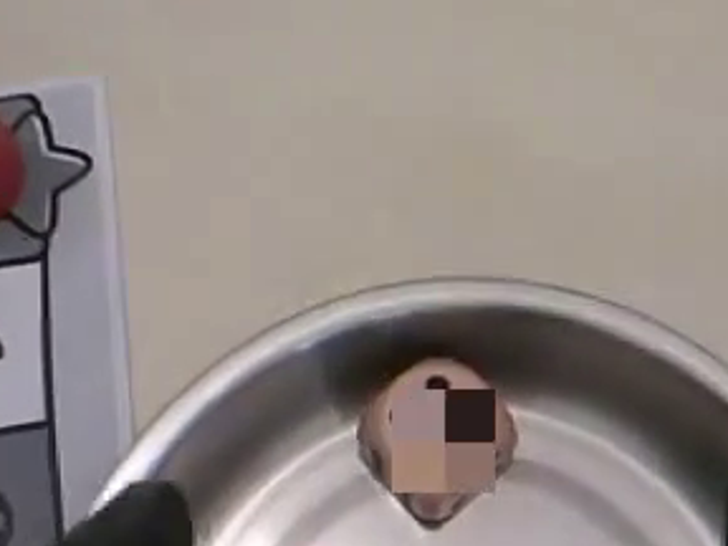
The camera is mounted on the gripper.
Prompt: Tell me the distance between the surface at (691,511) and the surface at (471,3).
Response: Best guess: 17 centimetres.

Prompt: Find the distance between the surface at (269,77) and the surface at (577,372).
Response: Close to 13 centimetres.

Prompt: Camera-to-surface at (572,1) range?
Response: I'd say 38 centimetres.

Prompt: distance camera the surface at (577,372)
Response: Somewhere near 31 centimetres.

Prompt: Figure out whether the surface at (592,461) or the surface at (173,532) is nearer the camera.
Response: The surface at (173,532) sits closer.

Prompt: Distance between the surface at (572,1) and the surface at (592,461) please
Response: I'd say 14 centimetres.

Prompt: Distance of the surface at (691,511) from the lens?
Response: Depth: 31 centimetres.

